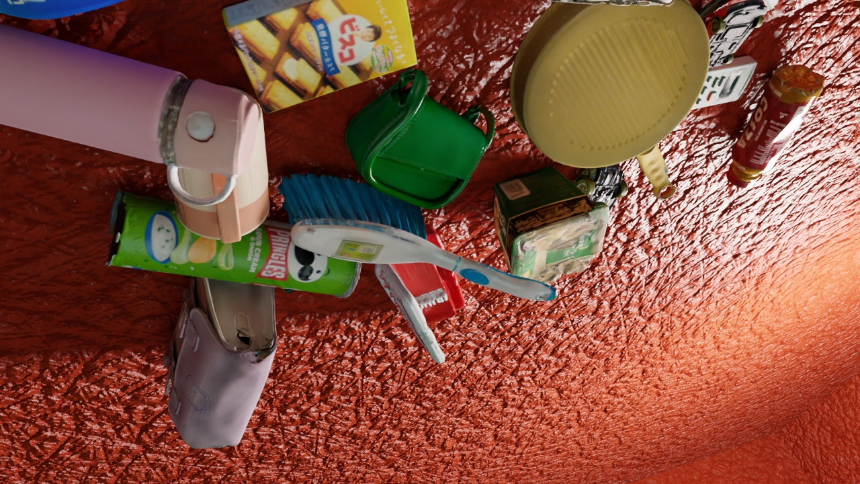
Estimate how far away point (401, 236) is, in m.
0.622
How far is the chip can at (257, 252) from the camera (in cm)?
61.2
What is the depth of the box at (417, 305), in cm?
79.9
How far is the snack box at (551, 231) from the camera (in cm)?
74.0
